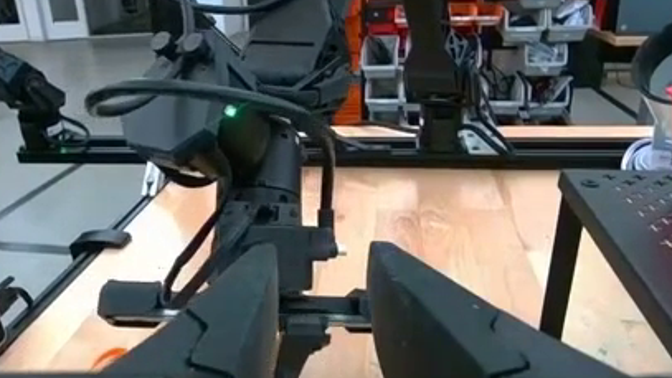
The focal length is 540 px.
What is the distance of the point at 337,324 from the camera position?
318mm

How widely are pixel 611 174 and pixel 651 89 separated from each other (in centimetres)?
31.7

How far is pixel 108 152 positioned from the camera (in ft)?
2.592

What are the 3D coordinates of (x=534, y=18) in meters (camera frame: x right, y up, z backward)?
(0.744, 0.650, -2.123)

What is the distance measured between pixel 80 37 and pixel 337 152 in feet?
17.203

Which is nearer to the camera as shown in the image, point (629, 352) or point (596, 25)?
point (629, 352)

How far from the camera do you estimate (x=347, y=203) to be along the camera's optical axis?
629 mm

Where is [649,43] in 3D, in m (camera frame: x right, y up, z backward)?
(0.325, 0.153, -0.600)

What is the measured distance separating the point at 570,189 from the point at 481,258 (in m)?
0.193

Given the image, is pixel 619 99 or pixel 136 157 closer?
pixel 136 157

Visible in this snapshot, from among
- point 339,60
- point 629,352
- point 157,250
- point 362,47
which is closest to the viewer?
point 339,60

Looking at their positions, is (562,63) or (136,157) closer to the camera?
(136,157)

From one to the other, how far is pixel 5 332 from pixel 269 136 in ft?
0.890

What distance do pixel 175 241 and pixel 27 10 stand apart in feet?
17.688

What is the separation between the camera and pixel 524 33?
2121mm

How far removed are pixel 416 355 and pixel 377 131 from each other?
761 mm

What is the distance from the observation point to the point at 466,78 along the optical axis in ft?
2.244

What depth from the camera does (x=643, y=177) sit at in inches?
13.38

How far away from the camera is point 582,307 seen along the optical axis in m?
0.448

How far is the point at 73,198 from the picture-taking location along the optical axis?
2658 millimetres

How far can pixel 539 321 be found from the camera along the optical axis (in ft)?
1.424

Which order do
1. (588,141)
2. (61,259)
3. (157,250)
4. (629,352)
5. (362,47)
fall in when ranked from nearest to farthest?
(629,352) < (157,250) < (588,141) < (61,259) < (362,47)

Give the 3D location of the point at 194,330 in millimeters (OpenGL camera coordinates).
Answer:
(-18, -18, -67)
